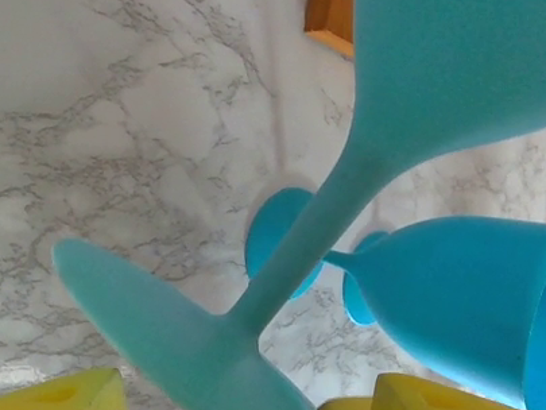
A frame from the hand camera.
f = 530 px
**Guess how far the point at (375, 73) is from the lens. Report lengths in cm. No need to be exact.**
10 cm.

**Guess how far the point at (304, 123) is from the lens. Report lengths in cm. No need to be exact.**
34 cm.

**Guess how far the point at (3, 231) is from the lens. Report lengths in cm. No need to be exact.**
22 cm.

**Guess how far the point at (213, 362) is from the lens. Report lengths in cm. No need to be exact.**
8 cm.

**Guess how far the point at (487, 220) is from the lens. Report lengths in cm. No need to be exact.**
25 cm.

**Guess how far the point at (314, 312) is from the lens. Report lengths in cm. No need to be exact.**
37 cm.

